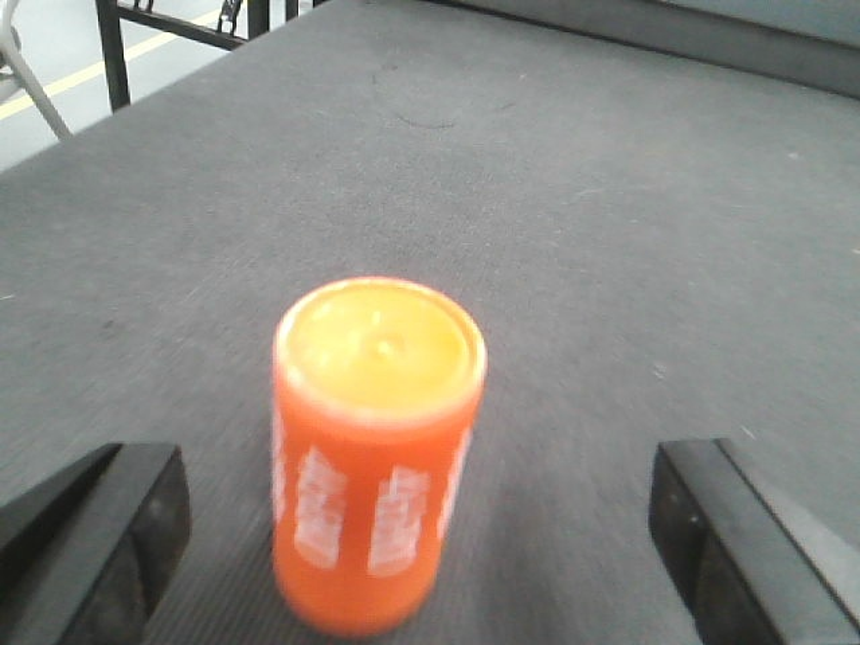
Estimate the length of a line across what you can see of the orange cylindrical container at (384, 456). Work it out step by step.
Real size ~ 3.8 cm
Endpoints: (273, 456), (464, 456)
Size in the image = 464 - 273 = 191 px
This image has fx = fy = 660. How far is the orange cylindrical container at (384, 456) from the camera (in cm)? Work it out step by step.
Distance = focal length * real size / size in the image = 660 * 3.8 / 191 = 13.1 cm
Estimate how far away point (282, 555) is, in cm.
14.4
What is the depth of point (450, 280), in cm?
26.3
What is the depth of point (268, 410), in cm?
19.6
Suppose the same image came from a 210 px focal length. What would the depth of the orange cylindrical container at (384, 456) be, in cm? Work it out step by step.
Distance = focal length * real size / size in the image = 210 * 3.8 / 191 = 4.2 cm
